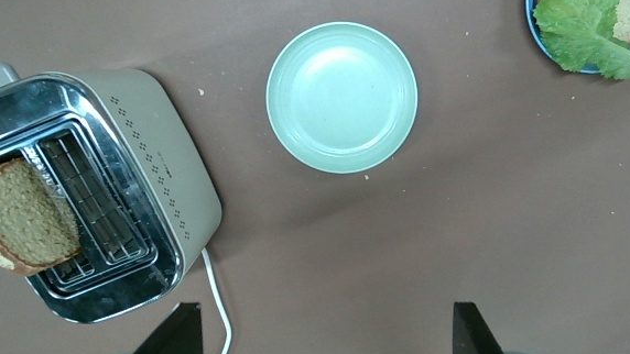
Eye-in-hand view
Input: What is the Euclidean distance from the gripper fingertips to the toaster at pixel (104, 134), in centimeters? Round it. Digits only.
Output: 34
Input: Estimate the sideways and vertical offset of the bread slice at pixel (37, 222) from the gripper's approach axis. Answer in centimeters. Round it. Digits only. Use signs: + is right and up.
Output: [-29, -3]
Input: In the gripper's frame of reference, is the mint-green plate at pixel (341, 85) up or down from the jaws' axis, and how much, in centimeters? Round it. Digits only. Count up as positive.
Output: 11
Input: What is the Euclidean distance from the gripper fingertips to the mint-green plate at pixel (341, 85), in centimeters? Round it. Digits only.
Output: 44
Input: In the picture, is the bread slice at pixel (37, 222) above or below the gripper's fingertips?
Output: above
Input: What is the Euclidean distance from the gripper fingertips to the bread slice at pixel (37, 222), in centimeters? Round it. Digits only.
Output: 38
